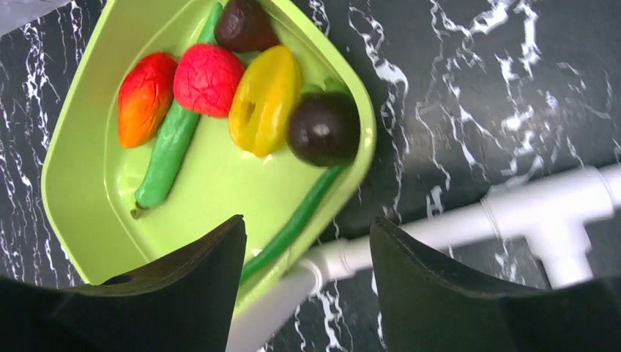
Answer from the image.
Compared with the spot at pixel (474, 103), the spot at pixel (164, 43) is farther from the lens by 88 millimeters.
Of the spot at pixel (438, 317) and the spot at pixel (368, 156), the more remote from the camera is the spot at pixel (368, 156).
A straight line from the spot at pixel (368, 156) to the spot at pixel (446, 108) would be 97 millimeters long.
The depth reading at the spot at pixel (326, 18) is 285 millimeters.
